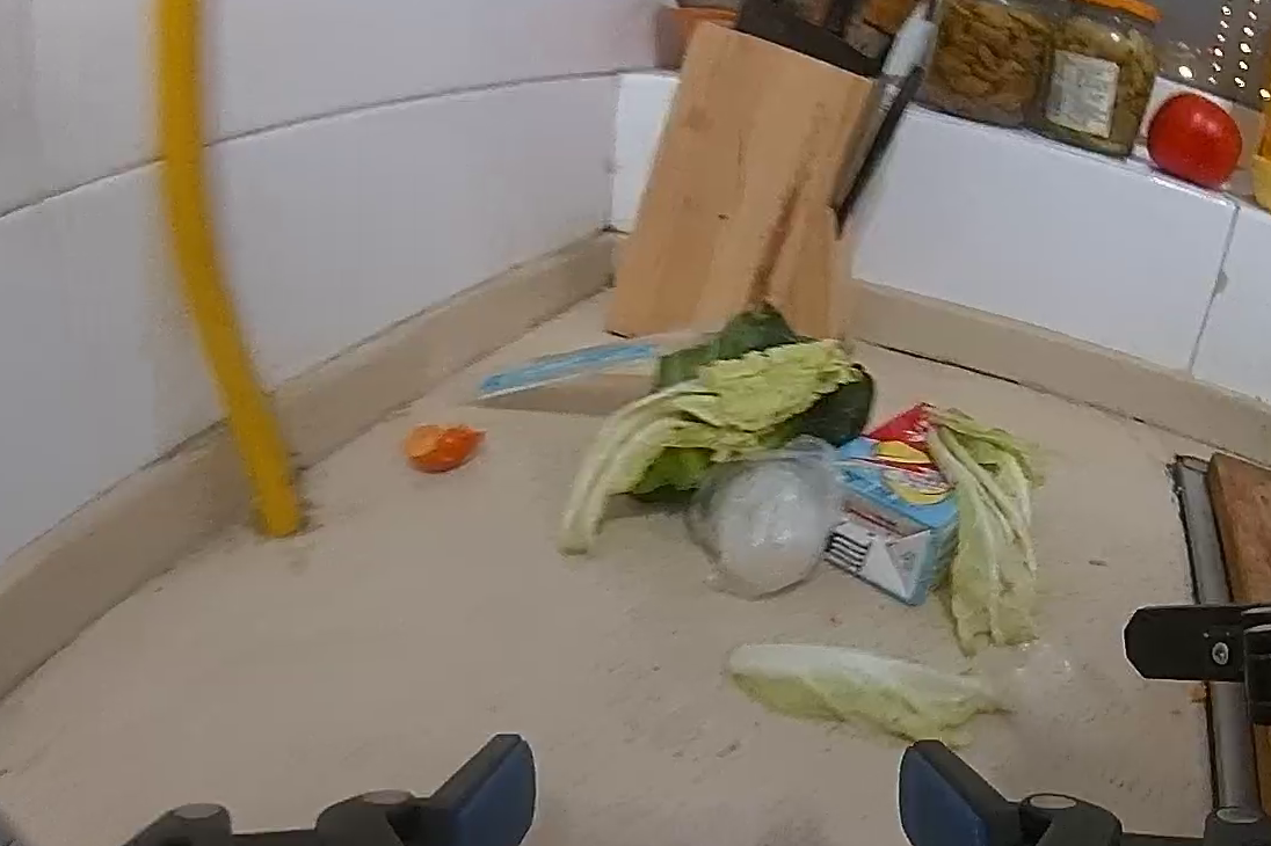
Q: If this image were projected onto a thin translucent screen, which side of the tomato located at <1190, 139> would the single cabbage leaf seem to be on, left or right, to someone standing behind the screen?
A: Right
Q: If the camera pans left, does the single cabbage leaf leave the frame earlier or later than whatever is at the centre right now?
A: Earlier
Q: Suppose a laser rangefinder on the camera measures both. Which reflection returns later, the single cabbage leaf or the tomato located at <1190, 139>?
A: The tomato
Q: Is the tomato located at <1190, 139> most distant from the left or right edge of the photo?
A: Left
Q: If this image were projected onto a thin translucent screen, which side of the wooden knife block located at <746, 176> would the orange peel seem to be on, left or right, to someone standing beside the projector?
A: Left
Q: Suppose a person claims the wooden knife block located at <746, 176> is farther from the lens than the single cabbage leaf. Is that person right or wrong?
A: Right
